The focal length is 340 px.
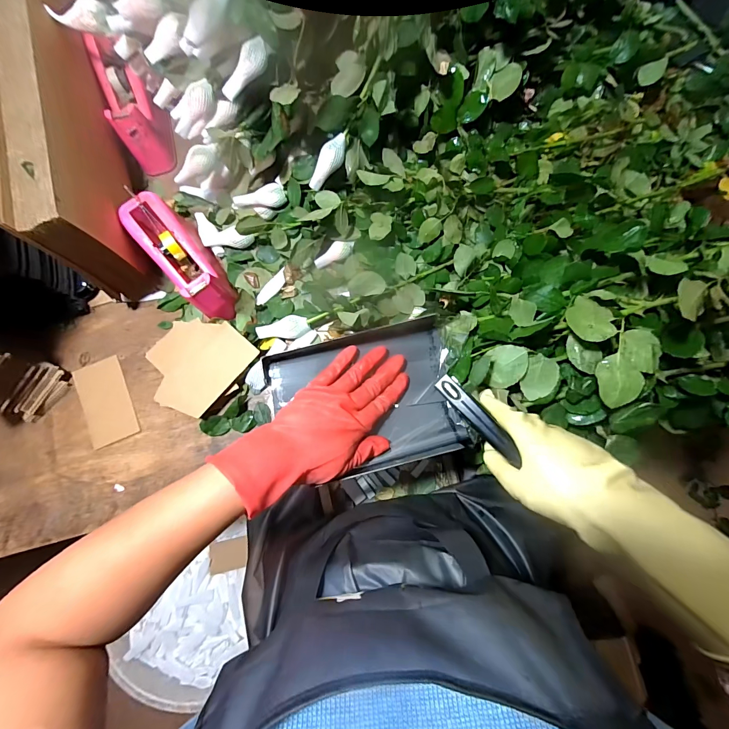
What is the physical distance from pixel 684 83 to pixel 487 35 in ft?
1.245

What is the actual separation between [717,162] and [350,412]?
782 millimetres

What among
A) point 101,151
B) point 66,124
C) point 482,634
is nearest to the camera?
point 482,634

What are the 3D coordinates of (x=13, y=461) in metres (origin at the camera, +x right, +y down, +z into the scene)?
(-0.562, 0.156, 0.540)

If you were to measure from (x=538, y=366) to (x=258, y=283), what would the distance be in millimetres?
440

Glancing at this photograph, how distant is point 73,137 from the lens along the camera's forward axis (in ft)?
1.386

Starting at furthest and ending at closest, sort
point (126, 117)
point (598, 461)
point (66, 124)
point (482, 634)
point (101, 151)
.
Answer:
point (126, 117)
point (101, 151)
point (66, 124)
point (598, 461)
point (482, 634)

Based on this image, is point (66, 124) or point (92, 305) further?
point (92, 305)

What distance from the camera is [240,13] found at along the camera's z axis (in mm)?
386

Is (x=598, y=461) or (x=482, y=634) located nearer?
(x=482, y=634)

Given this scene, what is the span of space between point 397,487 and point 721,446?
1.440 meters

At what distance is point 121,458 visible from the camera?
54.2 cm

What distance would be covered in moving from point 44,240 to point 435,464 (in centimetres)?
58.9

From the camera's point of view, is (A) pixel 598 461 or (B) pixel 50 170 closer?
(A) pixel 598 461

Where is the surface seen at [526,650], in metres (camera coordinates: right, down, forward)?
(0.096, 0.171, 0.201)

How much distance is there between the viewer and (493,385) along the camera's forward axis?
1.344 feet

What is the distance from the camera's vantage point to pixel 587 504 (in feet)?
0.967

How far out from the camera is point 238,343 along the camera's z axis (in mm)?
534

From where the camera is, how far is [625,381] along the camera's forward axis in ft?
1.153

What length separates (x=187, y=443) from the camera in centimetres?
54.1

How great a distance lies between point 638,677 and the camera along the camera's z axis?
2.847 feet

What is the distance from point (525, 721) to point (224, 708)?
171mm

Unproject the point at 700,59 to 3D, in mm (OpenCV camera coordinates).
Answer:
(599, -544, 600)
